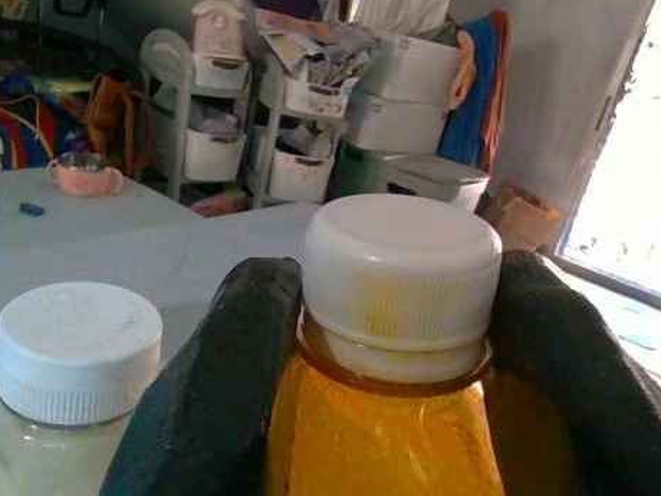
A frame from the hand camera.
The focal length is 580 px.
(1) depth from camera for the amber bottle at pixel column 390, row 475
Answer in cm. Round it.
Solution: 8 cm.
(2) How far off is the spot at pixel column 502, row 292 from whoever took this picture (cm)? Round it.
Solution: I'd say 8 cm.
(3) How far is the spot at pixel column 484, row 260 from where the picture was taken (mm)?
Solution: Roughly 78 mm from the viewpoint.
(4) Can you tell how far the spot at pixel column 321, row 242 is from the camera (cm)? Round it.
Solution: Looks like 8 cm.
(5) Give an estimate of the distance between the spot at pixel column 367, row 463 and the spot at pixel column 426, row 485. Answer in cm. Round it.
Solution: 1 cm or so.
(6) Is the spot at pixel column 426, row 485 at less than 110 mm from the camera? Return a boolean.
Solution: true
